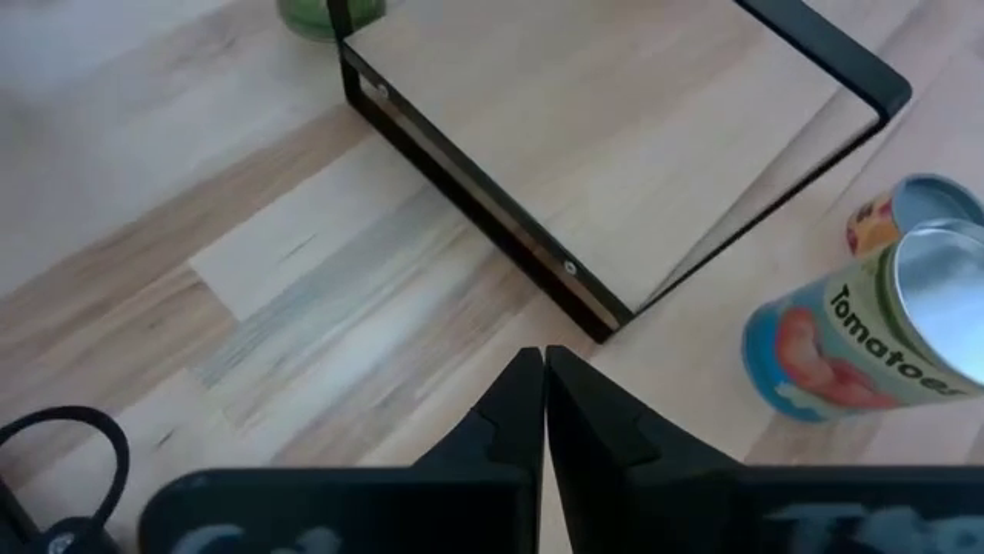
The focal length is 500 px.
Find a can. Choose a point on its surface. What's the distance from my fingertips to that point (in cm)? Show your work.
Where the fingertips would meet: pixel (543, 369), depth ≈ 11.0 cm
Can: pixel (863, 345), depth ≈ 19.7 cm
Ahead = object depth - fingertip depth = 19.7 - 11.0 = 8.7 cm
Right of the fingertips ≈ 13.6 cm
Down from the fingertips ≈ 0.6 cm
Straight-line distance = sqrt(ahead^2 + right^2 + down^2) = sqrt(8.7^2 + 13.6^2 + 0.6^2) = 16.2 cm
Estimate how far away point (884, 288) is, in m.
0.186
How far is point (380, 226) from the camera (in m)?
0.267
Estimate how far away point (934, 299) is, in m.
0.183
